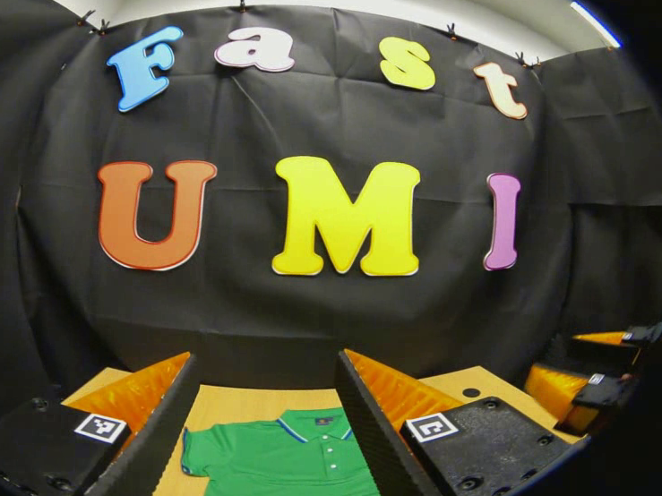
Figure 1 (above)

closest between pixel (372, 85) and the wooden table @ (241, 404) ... wooden table @ (241, 404)
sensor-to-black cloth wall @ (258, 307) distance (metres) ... 0.594
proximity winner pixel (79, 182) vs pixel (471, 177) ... pixel (79, 182)
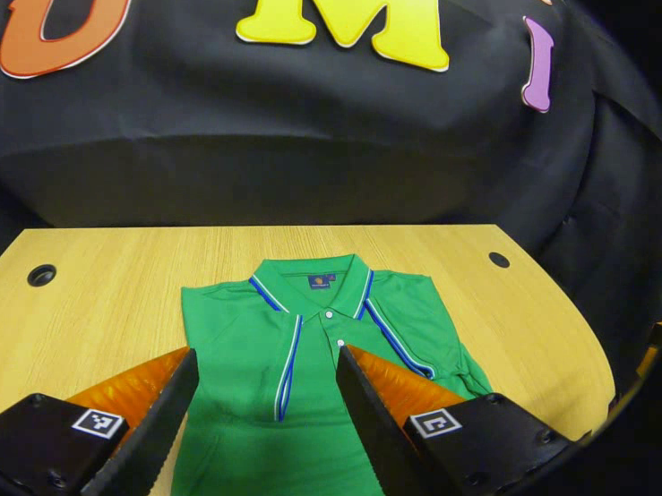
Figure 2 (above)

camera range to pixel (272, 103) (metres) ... 0.351
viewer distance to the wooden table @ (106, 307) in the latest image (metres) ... 0.267
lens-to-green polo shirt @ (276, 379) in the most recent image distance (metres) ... 0.251
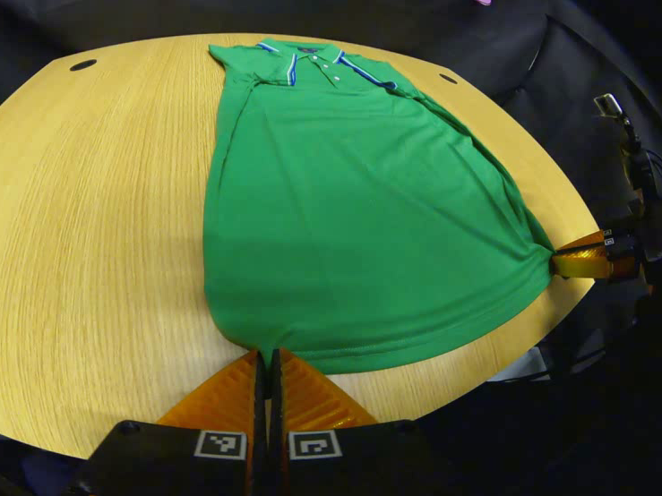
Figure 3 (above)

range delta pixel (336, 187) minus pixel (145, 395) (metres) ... 0.112
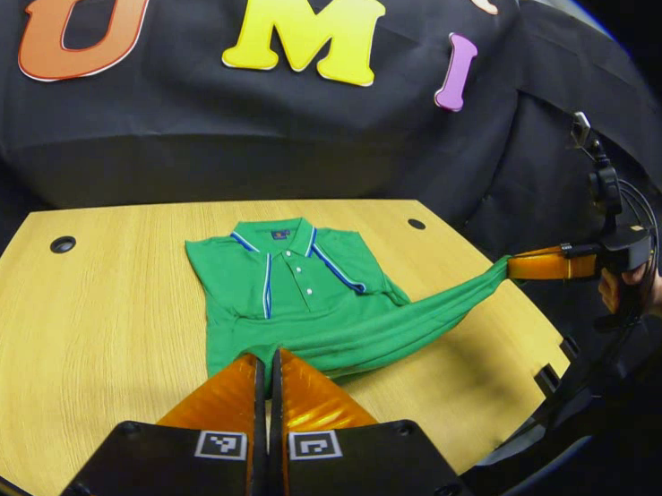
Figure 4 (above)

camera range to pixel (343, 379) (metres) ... 0.307
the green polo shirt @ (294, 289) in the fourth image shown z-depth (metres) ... 0.413
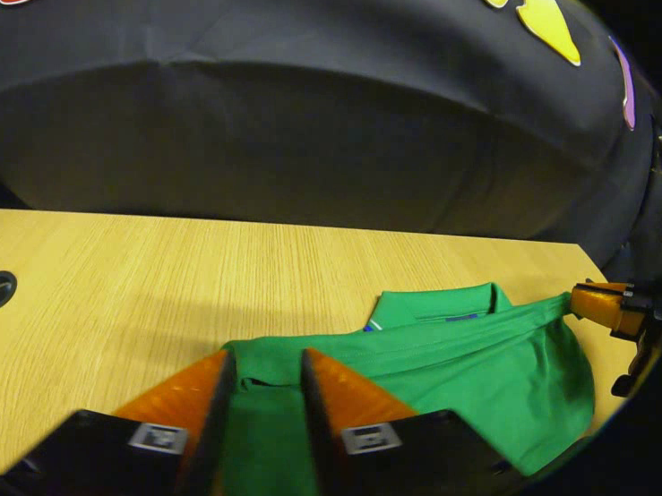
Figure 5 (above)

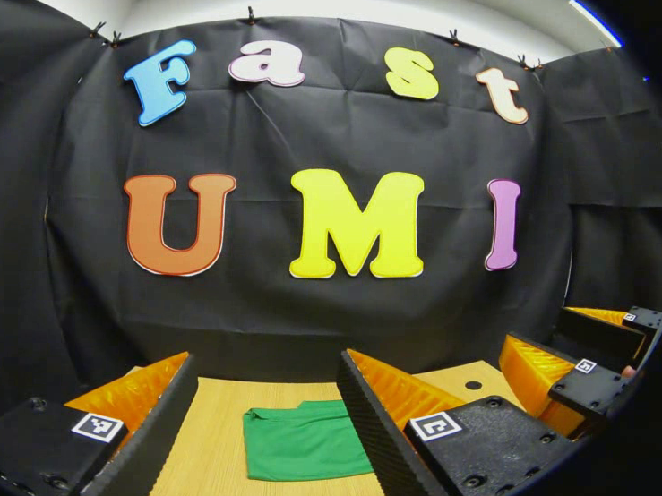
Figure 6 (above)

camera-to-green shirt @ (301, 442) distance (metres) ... 0.443
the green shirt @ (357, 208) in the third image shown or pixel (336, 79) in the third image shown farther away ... pixel (336, 79) in the third image shown
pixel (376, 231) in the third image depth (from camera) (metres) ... 0.209
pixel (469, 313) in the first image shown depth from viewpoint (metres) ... 0.704
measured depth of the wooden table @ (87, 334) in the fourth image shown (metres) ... 0.242
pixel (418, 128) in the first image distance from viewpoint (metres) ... 0.663
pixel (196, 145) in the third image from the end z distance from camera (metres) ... 0.469
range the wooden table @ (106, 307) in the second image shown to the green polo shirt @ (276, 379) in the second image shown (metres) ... 0.233
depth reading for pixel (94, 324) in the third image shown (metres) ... 0.118
